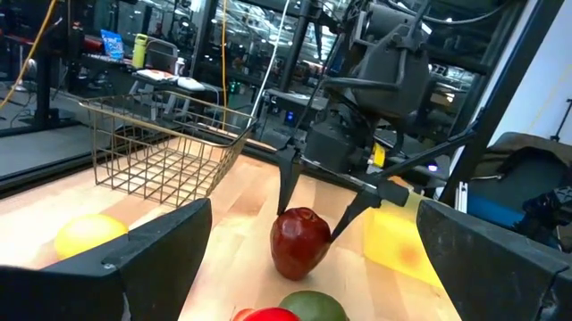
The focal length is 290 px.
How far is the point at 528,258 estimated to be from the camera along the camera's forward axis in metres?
0.064

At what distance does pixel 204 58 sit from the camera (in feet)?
11.474

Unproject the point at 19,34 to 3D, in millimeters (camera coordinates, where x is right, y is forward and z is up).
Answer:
(-1789, 1912, 856)

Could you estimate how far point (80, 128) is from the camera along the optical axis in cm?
269.5

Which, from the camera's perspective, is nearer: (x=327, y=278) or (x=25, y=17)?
(x=327, y=278)

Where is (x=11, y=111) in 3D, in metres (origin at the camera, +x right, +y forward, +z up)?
(-2.510, 2.590, 0.467)

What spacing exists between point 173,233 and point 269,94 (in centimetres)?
118.7

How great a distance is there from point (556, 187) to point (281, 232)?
3.917ft

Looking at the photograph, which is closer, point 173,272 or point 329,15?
point 173,272

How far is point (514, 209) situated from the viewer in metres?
1.087

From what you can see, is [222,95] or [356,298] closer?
[356,298]

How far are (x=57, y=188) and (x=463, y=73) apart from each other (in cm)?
394.0

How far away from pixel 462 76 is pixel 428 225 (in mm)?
3955

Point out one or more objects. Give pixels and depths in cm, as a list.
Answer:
- apple [299, 245]: 33.5 cm

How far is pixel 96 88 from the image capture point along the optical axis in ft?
11.148

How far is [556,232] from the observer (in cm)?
72.2

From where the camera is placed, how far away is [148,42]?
2206 millimetres

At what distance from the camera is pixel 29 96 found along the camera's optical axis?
2.856 meters
